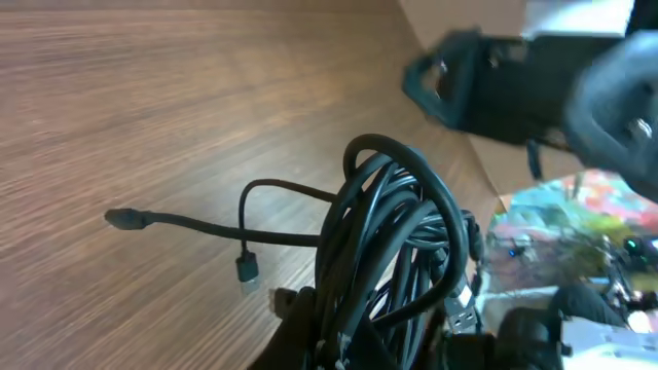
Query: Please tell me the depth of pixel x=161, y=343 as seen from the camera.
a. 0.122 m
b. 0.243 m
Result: b
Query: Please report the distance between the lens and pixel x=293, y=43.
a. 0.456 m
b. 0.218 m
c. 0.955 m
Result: a
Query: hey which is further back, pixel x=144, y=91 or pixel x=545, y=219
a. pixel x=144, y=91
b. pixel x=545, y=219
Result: b
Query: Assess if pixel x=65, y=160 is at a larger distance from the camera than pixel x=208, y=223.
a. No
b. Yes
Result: a
